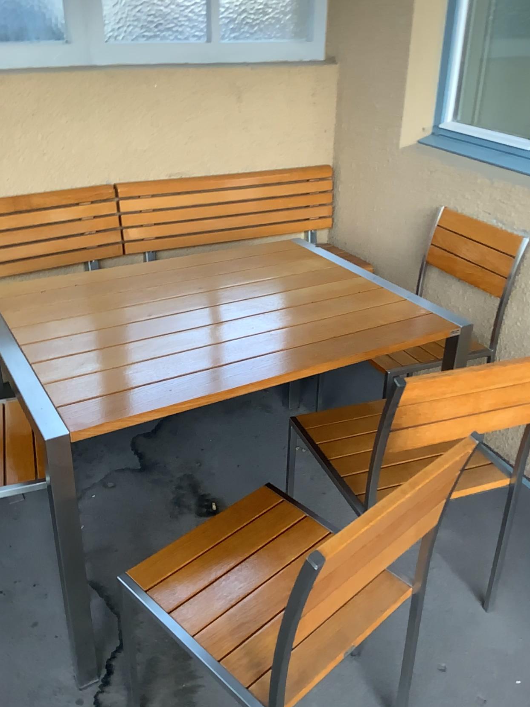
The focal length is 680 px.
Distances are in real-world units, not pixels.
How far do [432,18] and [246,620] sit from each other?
92.8 inches

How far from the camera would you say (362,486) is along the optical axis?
5.76 feet

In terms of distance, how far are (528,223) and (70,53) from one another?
74.7 inches

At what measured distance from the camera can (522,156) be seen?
247 centimetres

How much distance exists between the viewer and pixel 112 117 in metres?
2.81

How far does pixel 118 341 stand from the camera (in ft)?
5.77

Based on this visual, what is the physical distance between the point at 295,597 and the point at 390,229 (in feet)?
7.41

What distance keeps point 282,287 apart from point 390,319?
0.37 metres

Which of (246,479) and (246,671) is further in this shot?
(246,479)

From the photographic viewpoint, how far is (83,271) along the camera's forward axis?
2212mm

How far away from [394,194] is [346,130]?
1.46 ft

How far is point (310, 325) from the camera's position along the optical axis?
1.87 metres

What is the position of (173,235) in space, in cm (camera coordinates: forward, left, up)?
(307, 42, 54)

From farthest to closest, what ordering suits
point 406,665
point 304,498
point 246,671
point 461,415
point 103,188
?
point 103,188, point 304,498, point 406,665, point 461,415, point 246,671

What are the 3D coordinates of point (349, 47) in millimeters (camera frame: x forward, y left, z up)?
(2987, -377, 1368)

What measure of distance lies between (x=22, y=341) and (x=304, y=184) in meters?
1.92

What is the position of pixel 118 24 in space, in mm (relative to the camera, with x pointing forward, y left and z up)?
(2849, 624, 1402)

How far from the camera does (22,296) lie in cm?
200

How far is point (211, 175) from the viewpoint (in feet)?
10.2

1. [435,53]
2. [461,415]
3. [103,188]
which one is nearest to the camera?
[461,415]

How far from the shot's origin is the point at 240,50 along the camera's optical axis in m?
3.03

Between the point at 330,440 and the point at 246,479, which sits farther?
the point at 246,479

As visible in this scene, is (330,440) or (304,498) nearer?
(330,440)
